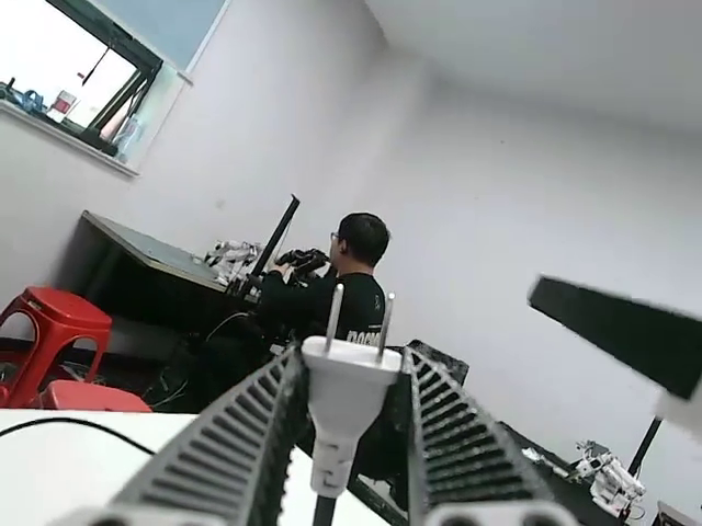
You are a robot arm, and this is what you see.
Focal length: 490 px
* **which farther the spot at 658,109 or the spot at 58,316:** the spot at 658,109
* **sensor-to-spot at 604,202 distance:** 7.9 ft
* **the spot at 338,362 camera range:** 0.4 ft
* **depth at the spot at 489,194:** 8.7 ft
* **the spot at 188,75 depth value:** 6.7 ft
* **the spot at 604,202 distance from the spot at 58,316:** 7.7 ft
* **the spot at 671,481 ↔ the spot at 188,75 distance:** 8.6 ft
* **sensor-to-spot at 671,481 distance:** 6.7 ft
